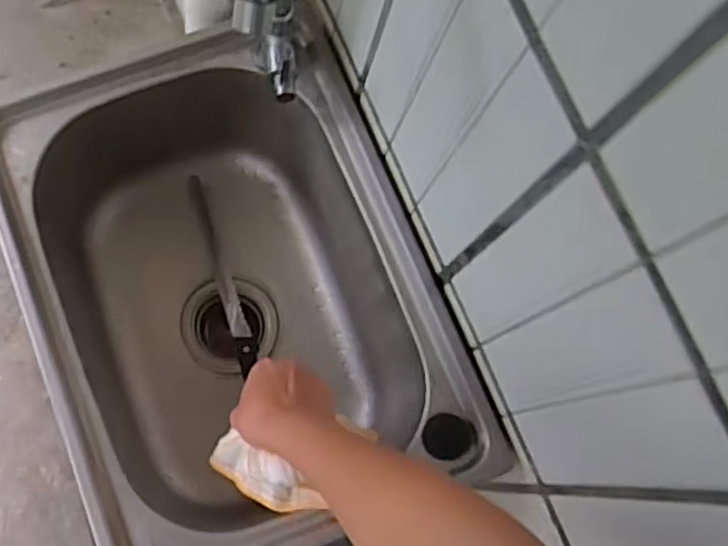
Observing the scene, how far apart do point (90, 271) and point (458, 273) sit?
405 millimetres

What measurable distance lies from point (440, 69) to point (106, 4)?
1308mm

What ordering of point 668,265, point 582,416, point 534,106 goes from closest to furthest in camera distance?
1. point 668,265
2. point 534,106
3. point 582,416

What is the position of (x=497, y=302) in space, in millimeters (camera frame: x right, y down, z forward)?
(102, 25, 590)

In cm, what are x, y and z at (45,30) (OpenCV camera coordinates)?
(-69.6, -52.9, 152.5)

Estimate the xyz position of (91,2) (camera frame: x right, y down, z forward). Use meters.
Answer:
(-0.610, -0.602, 1.573)

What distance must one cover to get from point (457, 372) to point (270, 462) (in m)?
0.183

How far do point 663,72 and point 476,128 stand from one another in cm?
18.3

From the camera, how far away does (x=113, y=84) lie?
0.685 meters

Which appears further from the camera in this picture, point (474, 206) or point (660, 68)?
point (474, 206)

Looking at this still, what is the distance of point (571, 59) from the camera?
1.286 feet

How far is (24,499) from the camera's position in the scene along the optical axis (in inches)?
48.59

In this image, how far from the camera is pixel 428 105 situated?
0.572m

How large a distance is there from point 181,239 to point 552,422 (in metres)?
0.469

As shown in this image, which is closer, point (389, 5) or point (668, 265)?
point (668, 265)

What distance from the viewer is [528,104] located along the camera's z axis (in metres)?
0.439

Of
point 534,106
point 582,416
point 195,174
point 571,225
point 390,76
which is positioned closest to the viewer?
point 534,106

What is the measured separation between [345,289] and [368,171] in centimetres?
16.6

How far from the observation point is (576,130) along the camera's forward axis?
406 millimetres

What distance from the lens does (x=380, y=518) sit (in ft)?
1.294

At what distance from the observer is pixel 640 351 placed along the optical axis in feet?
1.554

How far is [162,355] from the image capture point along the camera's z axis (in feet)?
2.619

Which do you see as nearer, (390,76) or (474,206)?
(474,206)
